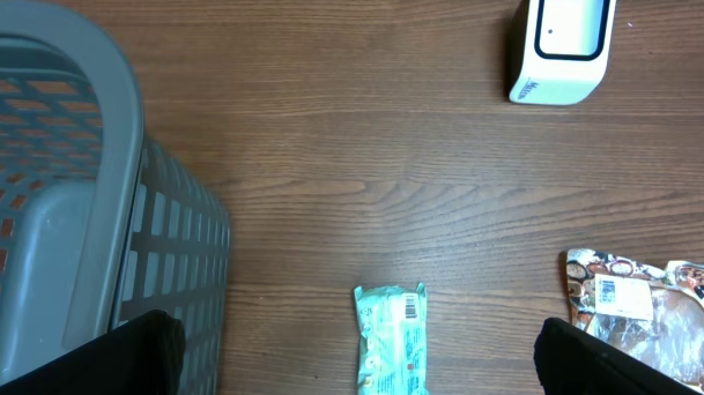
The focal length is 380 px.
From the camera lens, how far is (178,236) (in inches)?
9.98

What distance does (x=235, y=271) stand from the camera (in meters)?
0.425

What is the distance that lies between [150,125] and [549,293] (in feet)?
1.665

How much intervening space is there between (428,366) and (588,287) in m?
0.197

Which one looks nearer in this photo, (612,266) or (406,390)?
(406,390)

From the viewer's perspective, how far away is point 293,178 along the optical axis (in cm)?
44.3

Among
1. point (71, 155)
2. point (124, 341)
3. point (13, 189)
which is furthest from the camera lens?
point (13, 189)

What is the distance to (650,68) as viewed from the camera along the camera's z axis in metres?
0.458

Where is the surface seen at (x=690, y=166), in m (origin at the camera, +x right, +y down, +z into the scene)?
(0.399, -0.036, 0.433)

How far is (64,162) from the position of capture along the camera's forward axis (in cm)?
36.4

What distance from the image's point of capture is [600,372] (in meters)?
0.071

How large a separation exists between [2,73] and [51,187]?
10.38 inches

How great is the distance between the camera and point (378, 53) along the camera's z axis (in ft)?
1.545

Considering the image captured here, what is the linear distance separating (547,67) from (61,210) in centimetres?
55.9

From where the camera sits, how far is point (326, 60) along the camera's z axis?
47.1 centimetres

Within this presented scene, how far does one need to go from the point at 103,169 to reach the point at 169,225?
86 millimetres

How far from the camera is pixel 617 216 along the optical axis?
424 millimetres

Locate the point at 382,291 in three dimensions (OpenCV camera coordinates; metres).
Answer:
(0.033, 0.102, 0.406)

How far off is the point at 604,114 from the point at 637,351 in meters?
0.268

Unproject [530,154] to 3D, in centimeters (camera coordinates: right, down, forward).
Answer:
(21.1, -5.1, 44.1)

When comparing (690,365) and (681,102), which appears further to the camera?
(681,102)

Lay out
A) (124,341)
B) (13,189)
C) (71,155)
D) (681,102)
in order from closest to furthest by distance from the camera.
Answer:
(124,341) → (71,155) → (13,189) → (681,102)

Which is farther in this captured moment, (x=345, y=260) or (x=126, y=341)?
(x=345, y=260)
